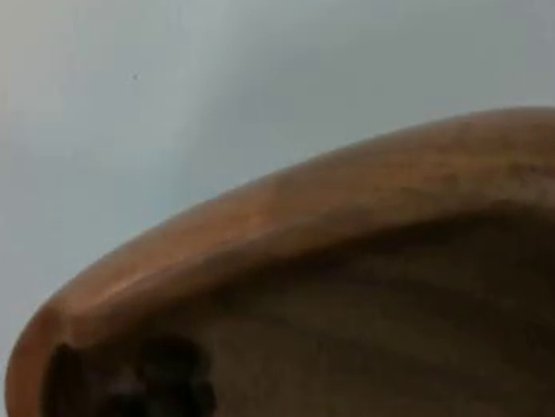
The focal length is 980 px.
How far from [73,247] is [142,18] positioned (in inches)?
2.46

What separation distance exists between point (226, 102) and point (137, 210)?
0.036 meters

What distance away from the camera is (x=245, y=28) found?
0.835 ft

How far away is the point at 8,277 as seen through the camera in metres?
0.261

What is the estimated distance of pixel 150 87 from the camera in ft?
0.845

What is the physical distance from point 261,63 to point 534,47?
70 mm

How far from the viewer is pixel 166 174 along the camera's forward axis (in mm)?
256

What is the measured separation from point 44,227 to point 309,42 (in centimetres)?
8.5

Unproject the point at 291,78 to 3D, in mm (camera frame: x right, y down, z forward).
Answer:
(4, -34, 252)

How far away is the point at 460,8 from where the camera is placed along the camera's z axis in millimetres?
246

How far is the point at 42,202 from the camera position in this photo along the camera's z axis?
260mm

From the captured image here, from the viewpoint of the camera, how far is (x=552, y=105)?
0.242m

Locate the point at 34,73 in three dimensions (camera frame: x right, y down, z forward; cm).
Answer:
(-6.4, -3.6, 26.2)

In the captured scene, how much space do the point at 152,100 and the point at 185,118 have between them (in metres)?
0.010

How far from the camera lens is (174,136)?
0.256m

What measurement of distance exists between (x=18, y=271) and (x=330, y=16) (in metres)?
0.105

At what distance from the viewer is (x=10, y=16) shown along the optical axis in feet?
0.865

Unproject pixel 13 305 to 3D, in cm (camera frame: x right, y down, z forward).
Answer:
(-6.8, 2.5, 26.0)
